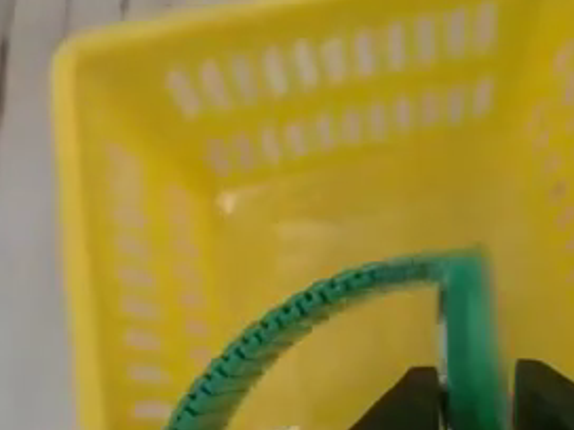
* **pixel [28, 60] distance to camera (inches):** 9
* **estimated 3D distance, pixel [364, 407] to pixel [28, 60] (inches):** 6
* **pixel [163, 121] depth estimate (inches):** 7
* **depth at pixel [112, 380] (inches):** 5
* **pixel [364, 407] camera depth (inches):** 7
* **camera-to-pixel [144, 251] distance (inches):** 6
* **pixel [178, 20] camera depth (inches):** 6
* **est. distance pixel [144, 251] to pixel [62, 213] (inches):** 1
